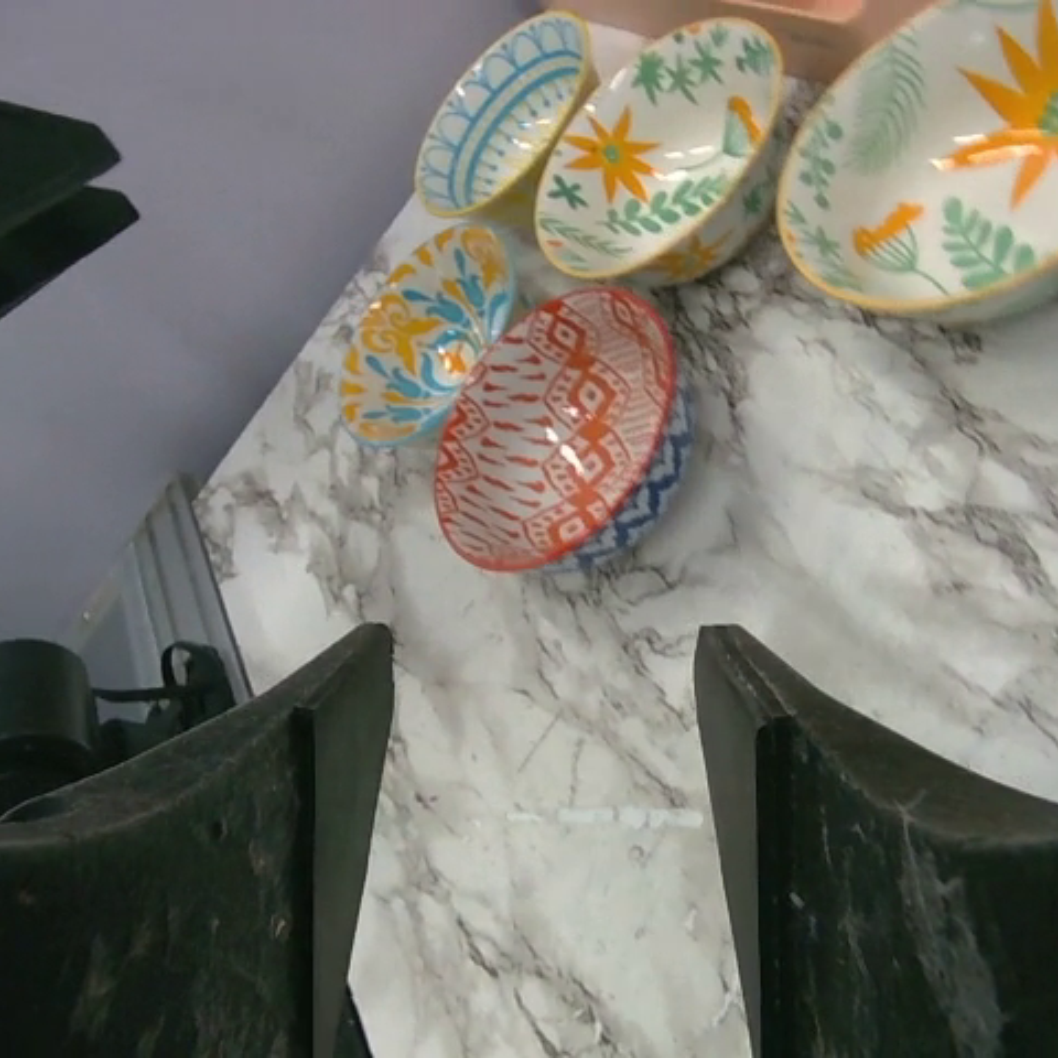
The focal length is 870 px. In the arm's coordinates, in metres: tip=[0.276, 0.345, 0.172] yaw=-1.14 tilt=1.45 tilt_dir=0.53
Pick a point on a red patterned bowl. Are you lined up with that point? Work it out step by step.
Red patterned bowl: pixel (567, 435)
Going straight down, the gripper lands at: (881, 805)
Gap right in the picture: about -0.101 m
Gap up in the picture: about 0.172 m
Picture right, in the arm's axes = (cos(yaw), sin(yaw)) = (cos(-1.14), sin(-1.14)) = (0.418, -0.909)
Picture up, in the arm's axes = (-sin(yaw), cos(yaw)) = (0.909, 0.418)
Move = gap right * picture right + gap up * picture up = -0.101 * (0.418, -0.909) + 0.172 * (0.909, 0.418) = (0.114, 0.164) m
Goal = tip + move = (0.276, 0.345) + (0.114, 0.164) = (0.390, 0.509) m
Distance to move = sqrt(0.114^2 + 0.164^2) = 0.200 m
Lined up (within 0.02 m)? 0.200 >= 0.02, so no
